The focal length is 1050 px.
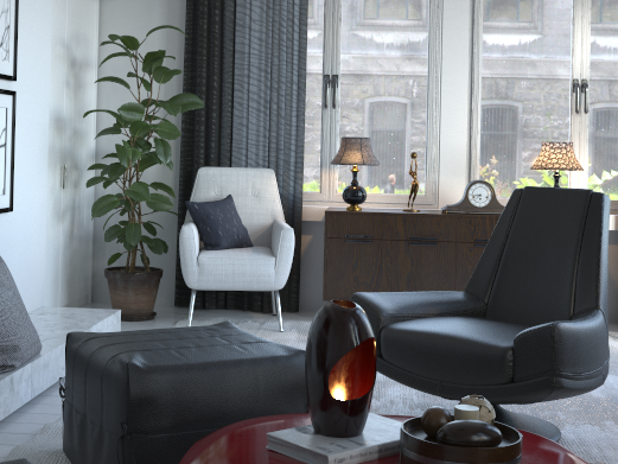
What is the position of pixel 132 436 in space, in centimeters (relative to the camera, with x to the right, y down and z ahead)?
(-46, 52, 277)

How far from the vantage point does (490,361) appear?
10.7 feet

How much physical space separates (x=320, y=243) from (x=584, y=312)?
2.70 meters

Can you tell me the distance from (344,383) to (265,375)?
24.0 inches

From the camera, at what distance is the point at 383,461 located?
220 centimetres

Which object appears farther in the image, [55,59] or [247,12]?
[247,12]

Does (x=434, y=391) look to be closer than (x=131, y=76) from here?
Yes

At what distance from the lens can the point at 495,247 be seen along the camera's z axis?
3928 mm

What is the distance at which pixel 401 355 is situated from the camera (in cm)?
348

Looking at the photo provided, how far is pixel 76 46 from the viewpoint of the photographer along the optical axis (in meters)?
5.74

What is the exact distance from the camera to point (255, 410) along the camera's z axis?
2918mm

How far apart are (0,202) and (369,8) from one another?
2.60m

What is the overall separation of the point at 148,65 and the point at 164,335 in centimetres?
268

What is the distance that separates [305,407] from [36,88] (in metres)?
2.47

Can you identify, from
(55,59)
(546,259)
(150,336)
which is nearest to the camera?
(150,336)

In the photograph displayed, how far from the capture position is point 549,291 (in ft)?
12.3

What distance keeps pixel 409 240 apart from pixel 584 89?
130cm

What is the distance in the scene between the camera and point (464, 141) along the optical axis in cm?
603

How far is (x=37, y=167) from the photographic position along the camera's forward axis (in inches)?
193

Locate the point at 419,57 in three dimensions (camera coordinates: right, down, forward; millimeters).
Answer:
(639, -1009, 6035)

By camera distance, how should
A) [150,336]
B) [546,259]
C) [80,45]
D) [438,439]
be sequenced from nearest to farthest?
[438,439], [150,336], [546,259], [80,45]

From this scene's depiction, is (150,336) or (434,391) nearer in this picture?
(150,336)

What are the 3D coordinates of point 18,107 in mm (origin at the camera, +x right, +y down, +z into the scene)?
(-1287, -550, 4601)
